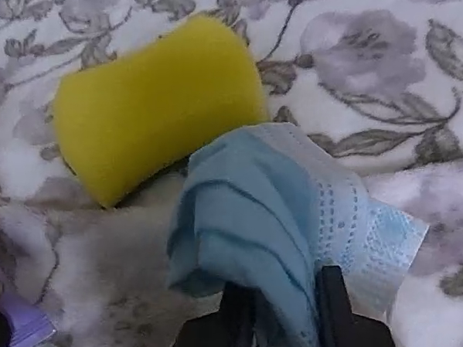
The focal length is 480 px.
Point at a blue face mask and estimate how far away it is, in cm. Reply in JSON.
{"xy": [267, 210], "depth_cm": 11.2}
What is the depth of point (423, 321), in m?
0.16
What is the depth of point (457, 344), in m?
0.16
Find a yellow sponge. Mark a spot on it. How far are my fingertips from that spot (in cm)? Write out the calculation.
Where the fingertips would meet: at (281, 284), depth ≈ 12.9 cm
Yellow sponge: at (130, 116), depth ≈ 20.4 cm
Ahead = object depth − fingertip depth = 20.4 − 12.9 = 7.5 cm
Right of the fingertips ≈ -6.7 cm
Down from the fingertips ≈ -5.3 cm
Total distance = √(ahead² + right² + down²) = √(7.5² + (-6.7)² + (-5.3)²) = 11.4 cm
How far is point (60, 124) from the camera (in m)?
0.21
